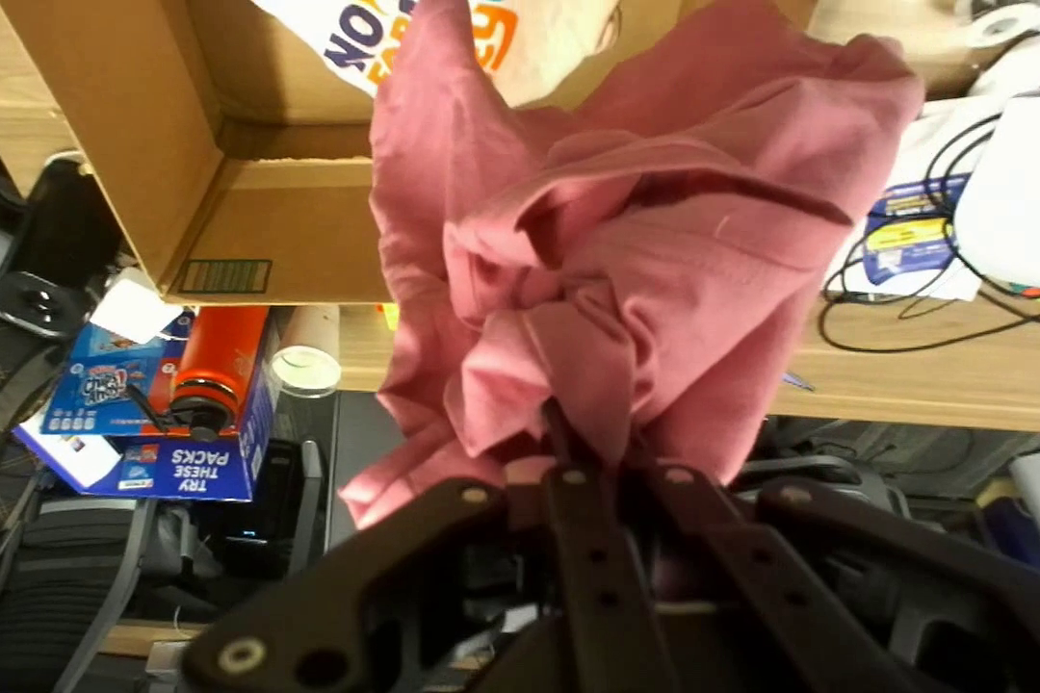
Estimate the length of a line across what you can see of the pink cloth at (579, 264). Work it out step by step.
Real size ≈ 11.7 cm
Edge pixels: (380, 248), (817, 284)
Apparent size = sqrt((817 - 380)^2 + (284 - 248)^2) = 438 px
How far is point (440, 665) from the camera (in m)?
0.112
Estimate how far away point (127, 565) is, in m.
2.064
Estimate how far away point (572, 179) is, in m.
0.165
